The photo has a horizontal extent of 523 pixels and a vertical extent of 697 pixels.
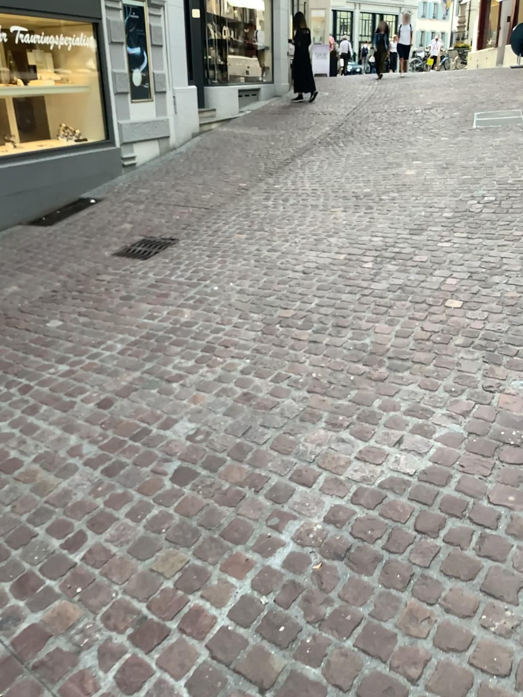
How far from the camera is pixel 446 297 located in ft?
11.2

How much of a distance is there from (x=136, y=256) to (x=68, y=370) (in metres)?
1.97

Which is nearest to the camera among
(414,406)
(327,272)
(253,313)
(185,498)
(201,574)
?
(201,574)

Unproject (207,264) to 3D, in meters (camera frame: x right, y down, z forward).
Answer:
(-0.40, -0.58, 4.42)

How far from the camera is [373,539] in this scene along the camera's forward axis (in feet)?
5.95

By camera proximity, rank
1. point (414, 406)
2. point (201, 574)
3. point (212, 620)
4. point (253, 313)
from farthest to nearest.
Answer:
point (253, 313) → point (414, 406) → point (201, 574) → point (212, 620)

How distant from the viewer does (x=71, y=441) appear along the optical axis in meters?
2.50

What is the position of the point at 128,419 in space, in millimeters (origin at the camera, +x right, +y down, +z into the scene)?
(-584, 346, 2584)

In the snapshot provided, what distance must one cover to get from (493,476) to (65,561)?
145 cm

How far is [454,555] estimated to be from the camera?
5.63 feet

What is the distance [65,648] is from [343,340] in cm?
194

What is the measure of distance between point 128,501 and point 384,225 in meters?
3.30

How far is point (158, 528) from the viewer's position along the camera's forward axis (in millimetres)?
1962

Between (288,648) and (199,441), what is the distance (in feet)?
3.28

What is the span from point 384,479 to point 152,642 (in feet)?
3.04

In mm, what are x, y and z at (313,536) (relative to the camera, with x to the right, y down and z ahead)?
(168, 621, 1859)

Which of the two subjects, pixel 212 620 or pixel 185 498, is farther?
pixel 185 498

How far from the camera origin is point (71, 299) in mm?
4086

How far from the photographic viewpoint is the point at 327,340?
10.1ft

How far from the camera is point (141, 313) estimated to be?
12.1 ft

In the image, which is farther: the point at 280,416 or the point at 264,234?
the point at 264,234

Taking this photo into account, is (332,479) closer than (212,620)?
No

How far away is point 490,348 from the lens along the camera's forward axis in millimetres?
2838
